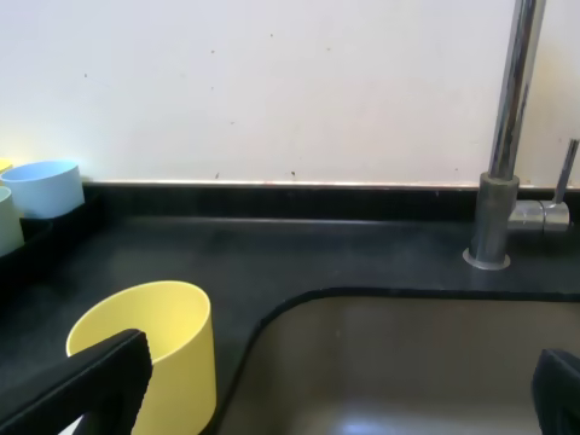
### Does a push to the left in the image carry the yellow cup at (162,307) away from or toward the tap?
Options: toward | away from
away from

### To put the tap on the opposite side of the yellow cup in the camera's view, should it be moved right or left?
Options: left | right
left

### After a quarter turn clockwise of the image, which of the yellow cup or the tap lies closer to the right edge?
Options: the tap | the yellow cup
the tap

